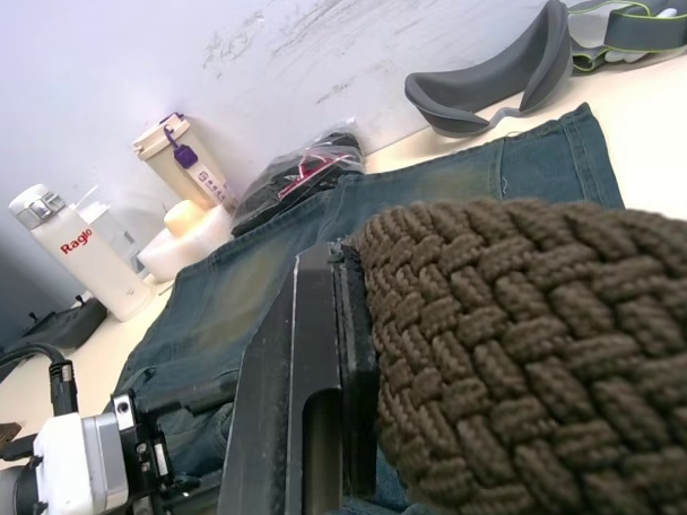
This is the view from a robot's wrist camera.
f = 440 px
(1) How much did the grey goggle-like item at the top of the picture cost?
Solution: Can't tell from the photo
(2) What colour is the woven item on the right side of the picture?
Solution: Dark brown
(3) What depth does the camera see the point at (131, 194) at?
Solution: ~31.8 in
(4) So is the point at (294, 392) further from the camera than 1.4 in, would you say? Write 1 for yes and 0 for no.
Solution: 1
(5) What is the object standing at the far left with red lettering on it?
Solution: A white bottle
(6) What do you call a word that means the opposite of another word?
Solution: An antonym
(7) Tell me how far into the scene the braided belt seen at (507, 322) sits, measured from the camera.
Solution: ~2.3 in
